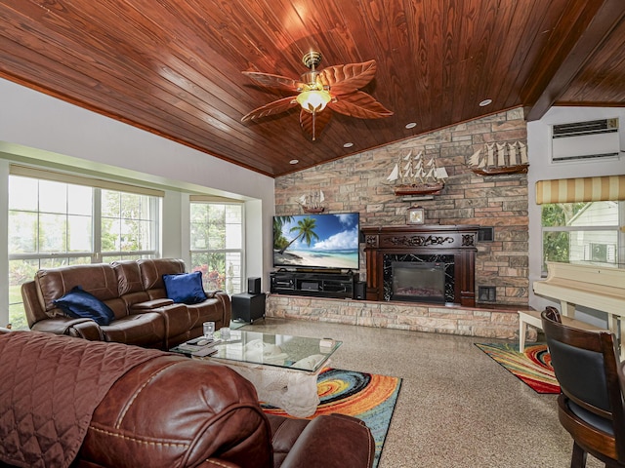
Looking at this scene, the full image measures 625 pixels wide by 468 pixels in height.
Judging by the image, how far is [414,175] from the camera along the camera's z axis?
495 centimetres

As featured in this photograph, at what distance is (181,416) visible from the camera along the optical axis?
22.2 inches

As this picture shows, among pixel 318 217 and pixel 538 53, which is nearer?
pixel 538 53

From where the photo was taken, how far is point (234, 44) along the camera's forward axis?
7.47 feet

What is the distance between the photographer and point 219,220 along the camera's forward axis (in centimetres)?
571

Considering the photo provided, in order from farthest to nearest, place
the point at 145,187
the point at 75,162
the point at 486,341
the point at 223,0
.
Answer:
the point at 145,187, the point at 486,341, the point at 75,162, the point at 223,0

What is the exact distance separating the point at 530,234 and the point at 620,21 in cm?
271

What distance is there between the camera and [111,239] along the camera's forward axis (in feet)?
14.9

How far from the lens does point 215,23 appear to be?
2062 mm

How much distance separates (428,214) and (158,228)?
13.7ft

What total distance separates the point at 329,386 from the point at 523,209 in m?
3.71

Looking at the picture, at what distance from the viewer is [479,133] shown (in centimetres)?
480

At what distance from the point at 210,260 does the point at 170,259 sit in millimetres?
1081

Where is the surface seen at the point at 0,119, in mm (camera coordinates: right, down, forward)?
(-2155, -792, 2262)

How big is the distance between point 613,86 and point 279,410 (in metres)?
4.87

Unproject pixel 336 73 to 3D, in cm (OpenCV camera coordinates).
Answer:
(15, -99, 202)

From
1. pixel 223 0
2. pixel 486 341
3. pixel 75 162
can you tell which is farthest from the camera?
pixel 486 341

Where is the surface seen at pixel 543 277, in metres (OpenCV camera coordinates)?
(3.12, 0.59, 4.43)

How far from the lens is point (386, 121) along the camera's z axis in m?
4.27

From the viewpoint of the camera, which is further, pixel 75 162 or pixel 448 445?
pixel 75 162

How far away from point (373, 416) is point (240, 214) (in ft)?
13.9

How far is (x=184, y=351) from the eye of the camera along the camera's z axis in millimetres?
2682
